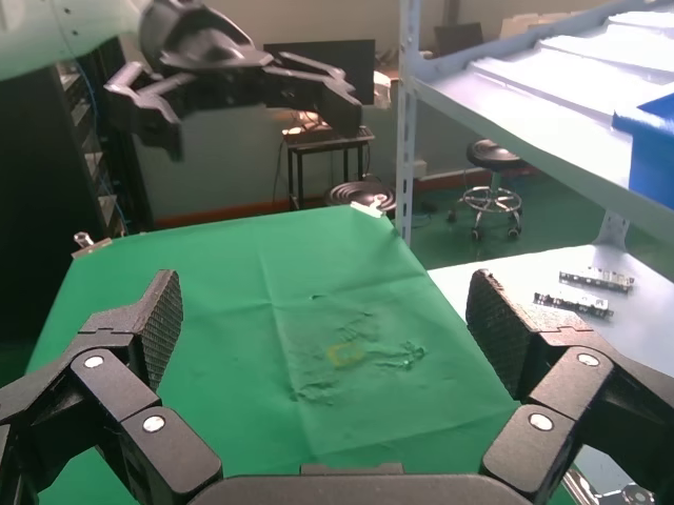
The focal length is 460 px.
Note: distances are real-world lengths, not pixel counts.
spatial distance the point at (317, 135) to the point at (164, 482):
1.758m.
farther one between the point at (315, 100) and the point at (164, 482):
The point at (315, 100).
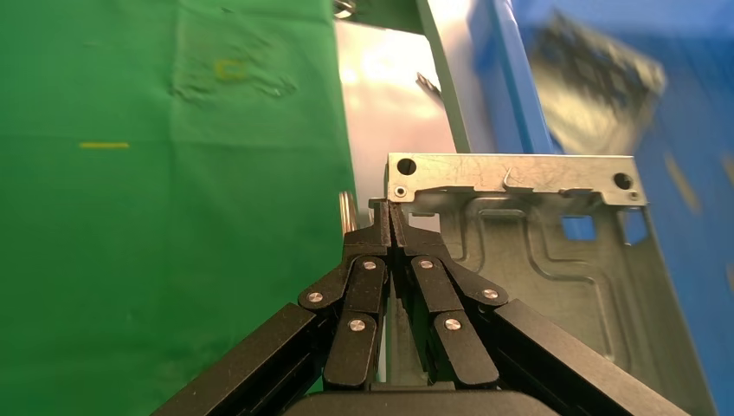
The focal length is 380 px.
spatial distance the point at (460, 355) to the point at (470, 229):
0.094m.
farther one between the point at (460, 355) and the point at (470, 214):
The point at (470, 214).
